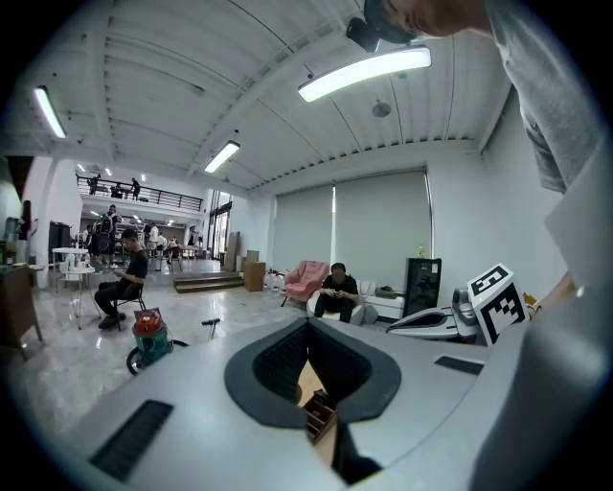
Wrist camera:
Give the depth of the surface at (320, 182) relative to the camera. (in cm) Around 301.8 cm
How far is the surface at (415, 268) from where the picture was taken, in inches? Around 57.0 in
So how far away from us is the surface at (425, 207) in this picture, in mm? Around 1908 mm
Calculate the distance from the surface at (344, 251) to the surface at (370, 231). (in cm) Around 61.7 cm
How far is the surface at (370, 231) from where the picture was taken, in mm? Around 2459 mm
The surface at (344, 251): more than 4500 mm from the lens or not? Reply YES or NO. NO
